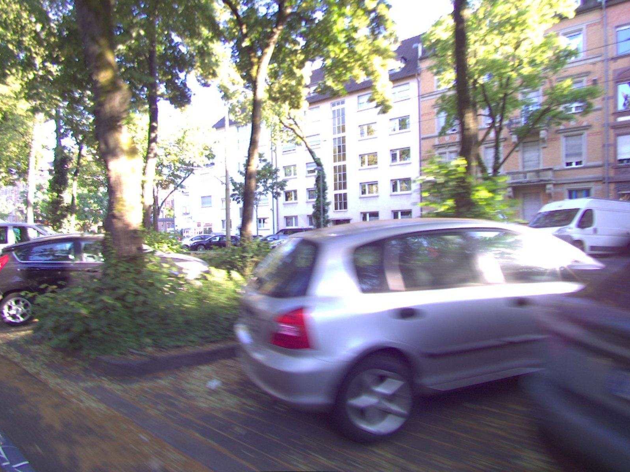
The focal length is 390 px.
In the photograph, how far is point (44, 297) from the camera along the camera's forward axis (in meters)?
6.64

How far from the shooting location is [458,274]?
3.21m

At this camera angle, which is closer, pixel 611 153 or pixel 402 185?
pixel 611 153

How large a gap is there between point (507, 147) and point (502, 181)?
86.1 ft

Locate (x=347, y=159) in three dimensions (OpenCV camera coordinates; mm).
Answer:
(3114, -7394, 38897)

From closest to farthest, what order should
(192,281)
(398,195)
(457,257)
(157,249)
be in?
(457,257)
(157,249)
(192,281)
(398,195)

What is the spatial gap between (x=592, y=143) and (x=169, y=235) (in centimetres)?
3086

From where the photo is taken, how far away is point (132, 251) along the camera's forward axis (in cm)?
525

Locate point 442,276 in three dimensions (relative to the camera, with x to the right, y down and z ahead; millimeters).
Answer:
(1062, 329, 3331)

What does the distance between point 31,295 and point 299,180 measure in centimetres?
3659

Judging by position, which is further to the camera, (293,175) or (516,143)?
(293,175)

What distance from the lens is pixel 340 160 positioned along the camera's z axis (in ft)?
137

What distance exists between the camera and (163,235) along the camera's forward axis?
5.29m

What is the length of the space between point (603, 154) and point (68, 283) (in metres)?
31.8

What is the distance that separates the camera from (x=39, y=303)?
6.74 m

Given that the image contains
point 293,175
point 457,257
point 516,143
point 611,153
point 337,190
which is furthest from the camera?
point 293,175

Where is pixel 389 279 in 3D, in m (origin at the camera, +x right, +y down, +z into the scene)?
(0.81, 0.47, 4.35)

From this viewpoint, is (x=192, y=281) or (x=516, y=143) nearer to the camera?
(x=192, y=281)

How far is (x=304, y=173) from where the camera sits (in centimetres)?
4208

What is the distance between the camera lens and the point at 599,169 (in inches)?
1069

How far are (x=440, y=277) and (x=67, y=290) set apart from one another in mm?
5605

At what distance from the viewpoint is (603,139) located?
88.5ft

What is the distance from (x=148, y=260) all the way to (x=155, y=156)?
30.3 meters
